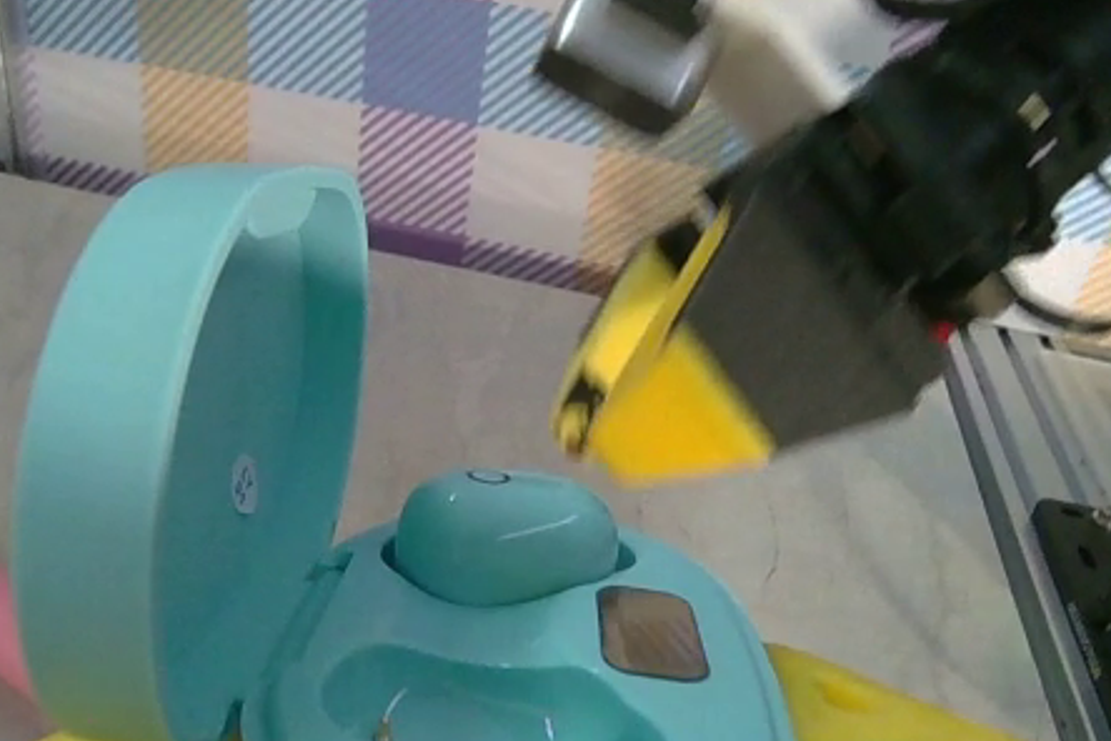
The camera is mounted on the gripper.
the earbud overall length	0.020 m
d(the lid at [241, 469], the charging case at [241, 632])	0.013 m
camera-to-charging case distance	0.073 m
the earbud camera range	0.083 m
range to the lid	0.080 m
